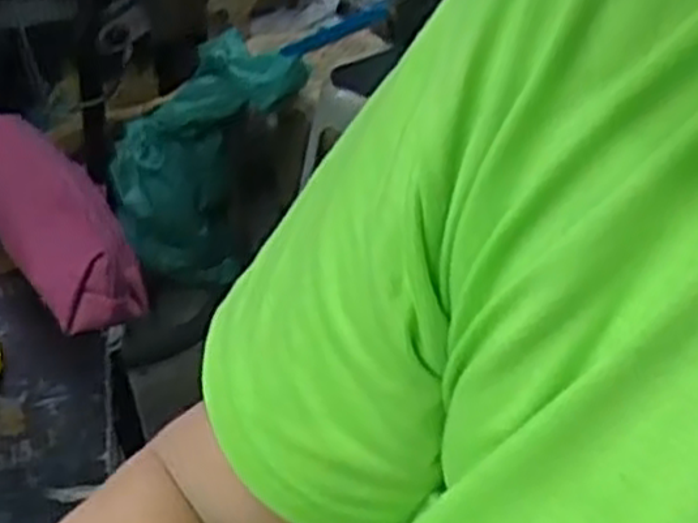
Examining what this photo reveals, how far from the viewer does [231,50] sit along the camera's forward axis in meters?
1.616

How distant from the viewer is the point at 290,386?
289mm

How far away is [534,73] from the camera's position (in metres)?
0.222

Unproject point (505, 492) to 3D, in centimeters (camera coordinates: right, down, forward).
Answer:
(3.7, 5.4, 22.7)

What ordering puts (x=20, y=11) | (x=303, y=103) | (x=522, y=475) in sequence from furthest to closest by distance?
(x=20, y=11), (x=303, y=103), (x=522, y=475)

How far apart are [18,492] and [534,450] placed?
0.346m

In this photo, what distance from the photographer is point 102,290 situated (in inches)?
22.80

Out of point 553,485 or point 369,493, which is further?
point 369,493

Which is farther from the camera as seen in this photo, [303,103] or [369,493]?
[303,103]

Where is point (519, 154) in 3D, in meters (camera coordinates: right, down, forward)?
(0.039, -0.024, 0.222)

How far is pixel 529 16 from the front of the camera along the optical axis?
0.227 m

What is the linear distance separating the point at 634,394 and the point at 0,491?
14.95 inches

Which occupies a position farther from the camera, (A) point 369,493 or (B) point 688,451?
(A) point 369,493

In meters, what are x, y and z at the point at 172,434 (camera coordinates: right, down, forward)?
(-0.071, 0.070, 0.378)

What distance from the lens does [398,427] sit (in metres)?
0.264

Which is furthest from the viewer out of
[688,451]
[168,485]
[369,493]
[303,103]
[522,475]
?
[303,103]

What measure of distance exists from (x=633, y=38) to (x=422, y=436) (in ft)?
0.385

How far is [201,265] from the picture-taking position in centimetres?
168.1

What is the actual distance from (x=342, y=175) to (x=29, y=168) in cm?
41.5

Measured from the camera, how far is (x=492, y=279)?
8.99 inches

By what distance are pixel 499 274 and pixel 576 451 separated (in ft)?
0.143

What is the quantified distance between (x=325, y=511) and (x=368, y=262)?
0.094m

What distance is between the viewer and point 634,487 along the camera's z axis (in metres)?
0.207
